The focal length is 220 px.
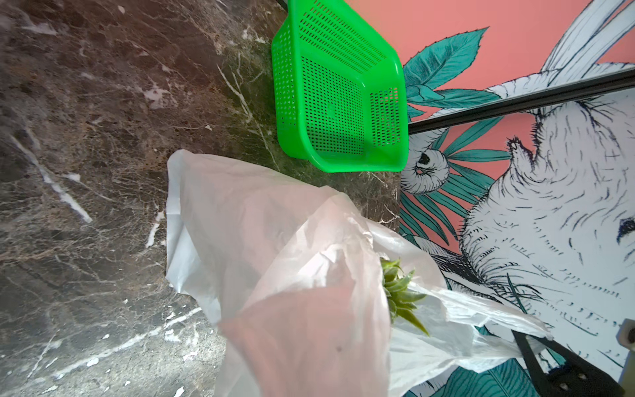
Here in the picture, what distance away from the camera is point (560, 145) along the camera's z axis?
0.58 meters

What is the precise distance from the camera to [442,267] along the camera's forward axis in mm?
705

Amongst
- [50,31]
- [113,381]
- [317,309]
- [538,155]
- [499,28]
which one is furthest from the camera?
[538,155]

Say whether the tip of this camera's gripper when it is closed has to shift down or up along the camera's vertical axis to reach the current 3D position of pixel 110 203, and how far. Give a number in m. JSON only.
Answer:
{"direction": "up", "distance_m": 0.040}

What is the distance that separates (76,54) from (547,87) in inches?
37.42

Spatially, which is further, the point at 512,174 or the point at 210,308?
the point at 512,174

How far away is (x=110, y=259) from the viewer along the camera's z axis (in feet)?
0.74

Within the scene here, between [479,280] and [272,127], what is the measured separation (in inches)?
27.30

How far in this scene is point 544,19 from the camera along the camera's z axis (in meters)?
0.44

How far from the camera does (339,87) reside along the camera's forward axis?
20.44 inches

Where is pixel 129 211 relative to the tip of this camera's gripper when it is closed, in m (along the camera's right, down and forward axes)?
(-0.196, -0.031, 0.144)

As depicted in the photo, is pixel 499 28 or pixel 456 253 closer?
pixel 499 28

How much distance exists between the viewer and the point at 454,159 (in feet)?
2.45

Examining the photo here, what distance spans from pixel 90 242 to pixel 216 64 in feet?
0.82

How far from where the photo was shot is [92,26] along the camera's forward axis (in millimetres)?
223

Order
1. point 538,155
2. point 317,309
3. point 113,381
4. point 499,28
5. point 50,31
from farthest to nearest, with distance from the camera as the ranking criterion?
point 538,155, point 499,28, point 113,381, point 50,31, point 317,309

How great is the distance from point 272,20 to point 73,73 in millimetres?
297

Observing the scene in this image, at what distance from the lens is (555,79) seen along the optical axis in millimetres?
567

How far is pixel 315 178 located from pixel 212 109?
0.22 meters

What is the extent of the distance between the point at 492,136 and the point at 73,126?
923 millimetres

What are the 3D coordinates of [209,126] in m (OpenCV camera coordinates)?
(-0.139, -0.084, 0.305)

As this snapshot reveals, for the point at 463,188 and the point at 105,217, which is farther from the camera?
the point at 463,188

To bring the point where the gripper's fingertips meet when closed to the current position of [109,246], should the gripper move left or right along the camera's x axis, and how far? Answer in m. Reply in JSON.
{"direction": "left", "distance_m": 0.206}

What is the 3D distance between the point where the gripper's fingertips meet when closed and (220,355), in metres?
0.29

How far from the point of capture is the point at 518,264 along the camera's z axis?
588 millimetres

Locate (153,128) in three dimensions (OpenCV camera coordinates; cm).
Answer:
(-18.3, -6.9, 25.7)

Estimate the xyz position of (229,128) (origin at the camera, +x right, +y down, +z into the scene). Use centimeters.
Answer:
(-12.0, -8.7, 32.5)
